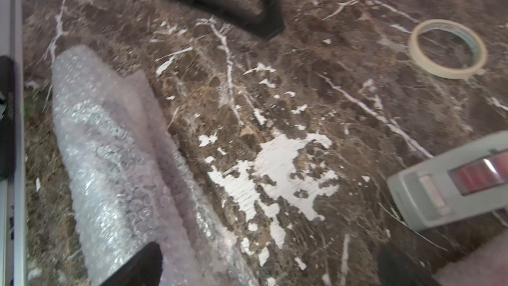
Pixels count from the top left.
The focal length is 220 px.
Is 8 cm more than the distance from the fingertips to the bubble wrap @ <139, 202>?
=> no
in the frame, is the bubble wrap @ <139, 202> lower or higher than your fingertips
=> higher
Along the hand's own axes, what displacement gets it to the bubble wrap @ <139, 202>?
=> 10.7 cm left; 4.4 cm down; 7.3 cm forward
